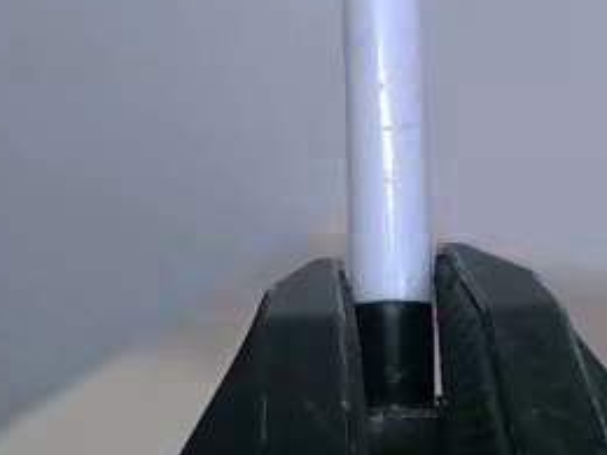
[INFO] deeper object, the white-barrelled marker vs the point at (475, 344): the white-barrelled marker
